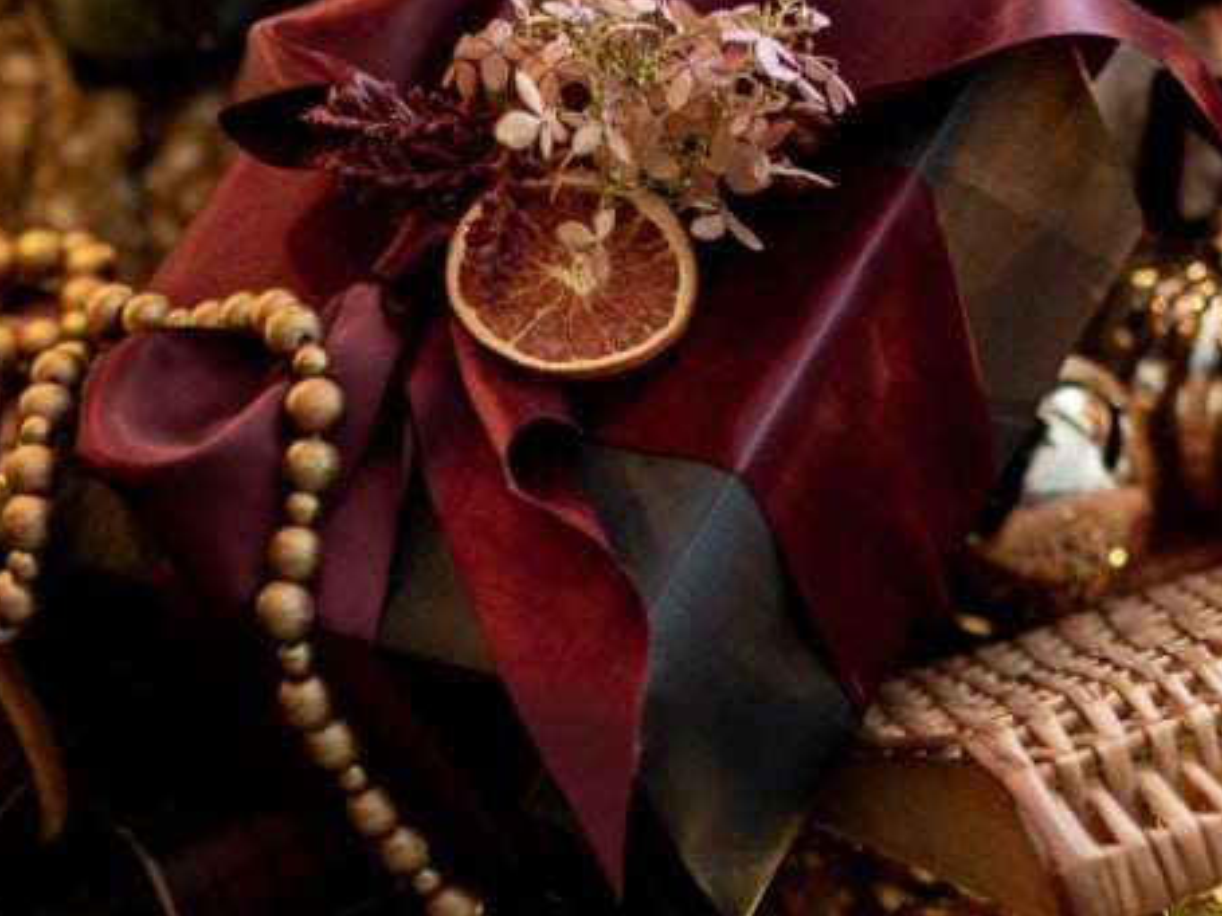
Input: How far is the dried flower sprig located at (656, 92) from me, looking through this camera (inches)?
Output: Approx. 36.9 in
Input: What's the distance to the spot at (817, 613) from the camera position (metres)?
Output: Approx. 0.958 m
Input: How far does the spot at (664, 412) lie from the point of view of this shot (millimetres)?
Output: Approx. 946 mm
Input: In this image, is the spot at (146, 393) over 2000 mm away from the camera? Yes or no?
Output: No
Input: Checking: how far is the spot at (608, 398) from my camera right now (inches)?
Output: Approx. 37.6 in
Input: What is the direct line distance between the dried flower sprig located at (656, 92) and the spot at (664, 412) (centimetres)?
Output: Approx. 8.5 cm
